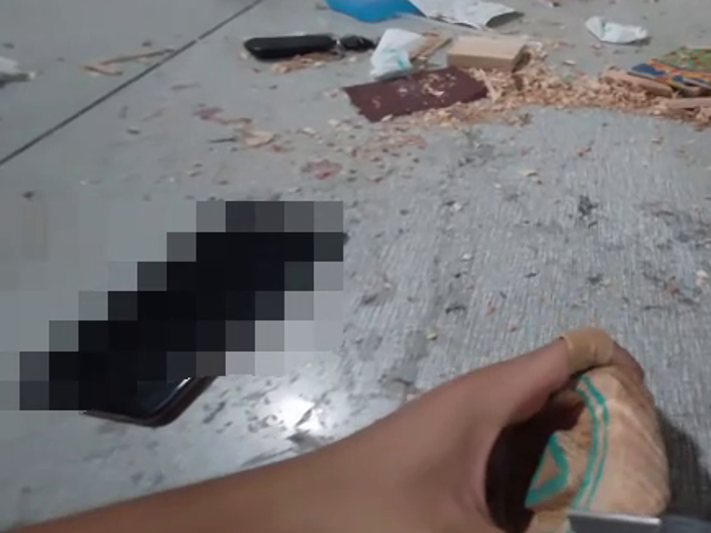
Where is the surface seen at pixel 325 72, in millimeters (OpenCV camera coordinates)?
(-27, -256, 574)

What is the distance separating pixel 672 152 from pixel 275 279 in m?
0.319

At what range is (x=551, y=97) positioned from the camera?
46.9 cm

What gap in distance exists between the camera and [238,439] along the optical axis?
0.942ft

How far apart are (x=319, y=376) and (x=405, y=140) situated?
0.885 feet

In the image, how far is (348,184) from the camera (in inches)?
16.64

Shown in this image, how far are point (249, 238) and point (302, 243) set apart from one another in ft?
0.113

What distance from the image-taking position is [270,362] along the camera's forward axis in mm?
314

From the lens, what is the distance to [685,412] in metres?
0.224

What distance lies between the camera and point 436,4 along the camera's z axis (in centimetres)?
66.9

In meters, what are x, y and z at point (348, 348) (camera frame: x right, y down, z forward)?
(-0.002, 0.058, 0.309)

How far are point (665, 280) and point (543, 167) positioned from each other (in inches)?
6.54

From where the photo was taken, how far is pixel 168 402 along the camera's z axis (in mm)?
312

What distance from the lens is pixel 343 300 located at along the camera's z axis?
0.336m

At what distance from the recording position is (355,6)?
680 millimetres

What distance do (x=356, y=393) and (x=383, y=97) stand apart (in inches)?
14.41

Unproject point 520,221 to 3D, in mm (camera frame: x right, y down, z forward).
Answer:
(105, -41, 351)
